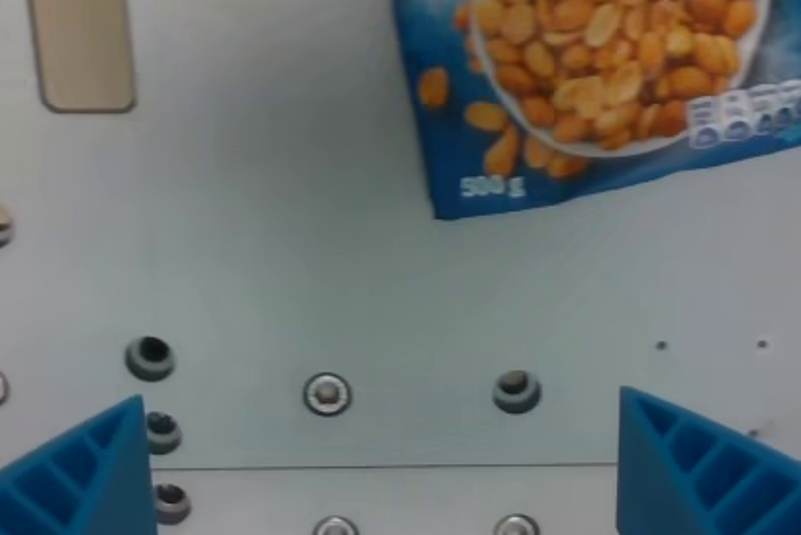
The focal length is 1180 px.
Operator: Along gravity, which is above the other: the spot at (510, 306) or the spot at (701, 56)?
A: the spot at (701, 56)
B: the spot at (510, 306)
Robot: A
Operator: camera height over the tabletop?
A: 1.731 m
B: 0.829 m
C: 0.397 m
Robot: C
